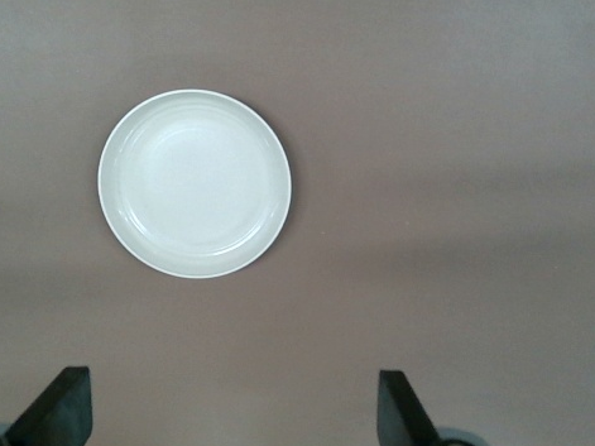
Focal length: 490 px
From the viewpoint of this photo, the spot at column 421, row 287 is 0.56 m away.
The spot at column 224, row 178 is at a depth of 0.51 m.
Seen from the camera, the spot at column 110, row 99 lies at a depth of 0.49 m.
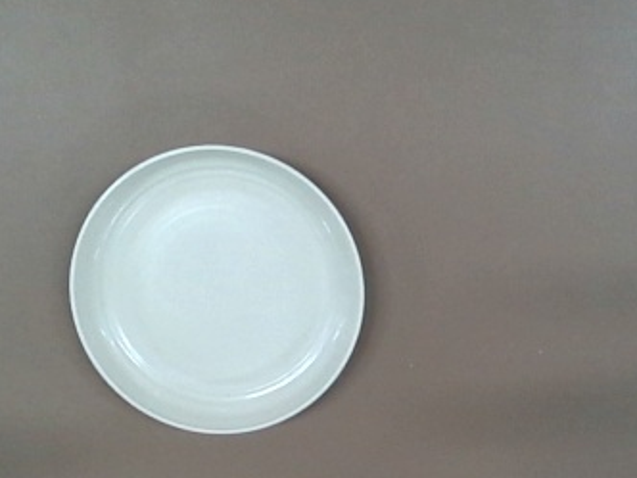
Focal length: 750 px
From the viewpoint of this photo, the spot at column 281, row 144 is 0.51 m away.
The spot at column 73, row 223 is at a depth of 0.52 m.
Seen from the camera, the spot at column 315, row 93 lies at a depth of 0.50 m.
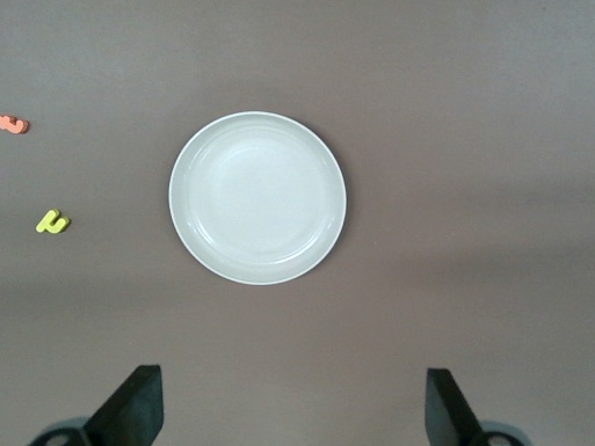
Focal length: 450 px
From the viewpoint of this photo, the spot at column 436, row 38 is 0.47 m away.
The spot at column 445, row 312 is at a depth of 0.55 m.
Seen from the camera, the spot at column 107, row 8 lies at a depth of 0.49 m.
